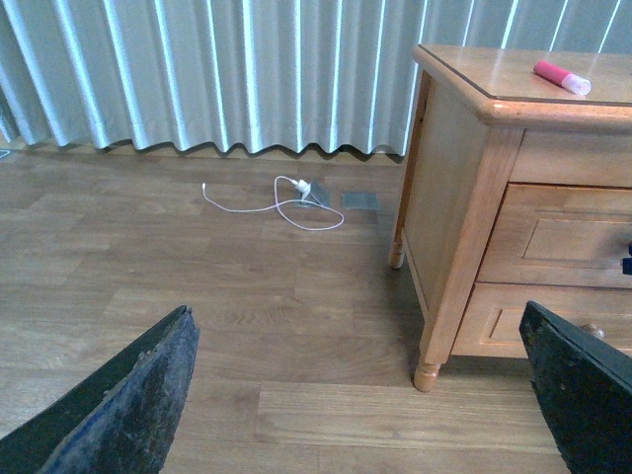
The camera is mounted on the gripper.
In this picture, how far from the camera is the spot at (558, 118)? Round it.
Somewhere near 39 cm.
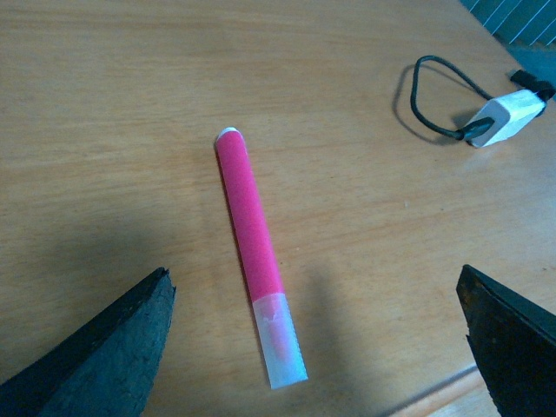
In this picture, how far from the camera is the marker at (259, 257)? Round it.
Somewhere near 15 cm.
